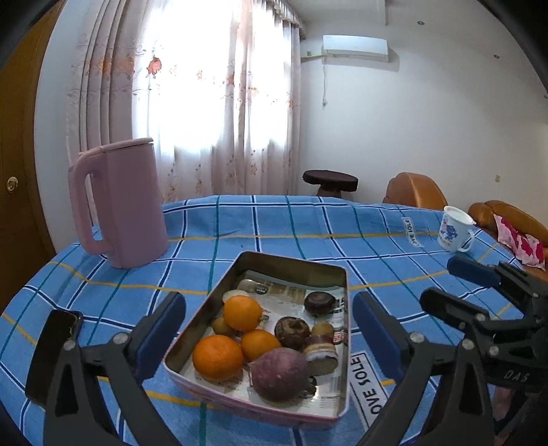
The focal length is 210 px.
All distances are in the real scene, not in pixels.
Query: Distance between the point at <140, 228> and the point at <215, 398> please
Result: 29.0 centimetres
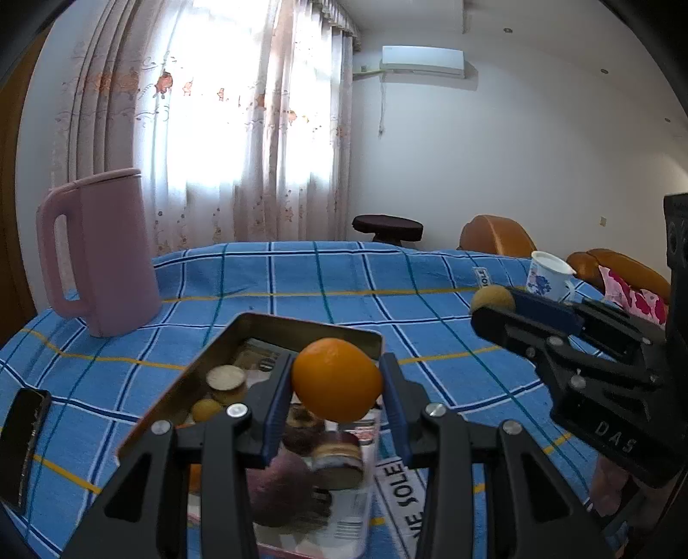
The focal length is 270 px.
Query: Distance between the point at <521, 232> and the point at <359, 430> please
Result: 157.0 centimetres
